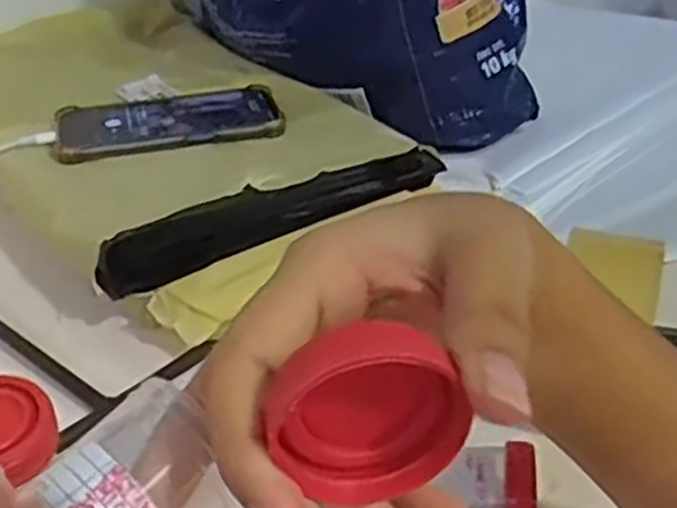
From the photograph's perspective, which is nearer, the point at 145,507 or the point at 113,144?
the point at 145,507

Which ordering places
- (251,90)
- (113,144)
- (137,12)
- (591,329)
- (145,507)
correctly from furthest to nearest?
(137,12), (251,90), (113,144), (591,329), (145,507)

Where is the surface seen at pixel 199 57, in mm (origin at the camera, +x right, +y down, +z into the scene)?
(-130, -184, 778)

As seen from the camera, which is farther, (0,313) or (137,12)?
(137,12)

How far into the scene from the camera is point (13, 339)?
510 millimetres

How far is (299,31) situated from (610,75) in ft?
1.350

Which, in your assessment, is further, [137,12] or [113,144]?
[137,12]

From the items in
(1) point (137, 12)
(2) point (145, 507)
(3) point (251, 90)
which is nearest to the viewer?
(2) point (145, 507)

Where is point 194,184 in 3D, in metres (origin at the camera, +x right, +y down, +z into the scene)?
(-0.095, -0.046, 0.547)

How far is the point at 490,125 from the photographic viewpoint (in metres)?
0.704

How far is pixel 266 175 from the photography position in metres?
0.555

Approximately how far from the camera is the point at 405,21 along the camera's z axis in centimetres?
64.6

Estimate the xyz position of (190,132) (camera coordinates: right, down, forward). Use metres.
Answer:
(-0.109, -0.090, 0.614)

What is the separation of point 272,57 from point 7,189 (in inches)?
9.37

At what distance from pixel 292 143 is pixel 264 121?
39mm

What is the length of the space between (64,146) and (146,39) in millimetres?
259

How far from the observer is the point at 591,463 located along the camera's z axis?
0.287m

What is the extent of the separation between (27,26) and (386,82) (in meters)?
0.350

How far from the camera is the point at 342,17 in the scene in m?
0.652

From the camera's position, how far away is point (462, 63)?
67.7cm

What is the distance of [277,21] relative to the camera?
67.7cm

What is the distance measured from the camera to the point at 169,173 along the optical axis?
0.563 meters

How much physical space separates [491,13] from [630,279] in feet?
1.087
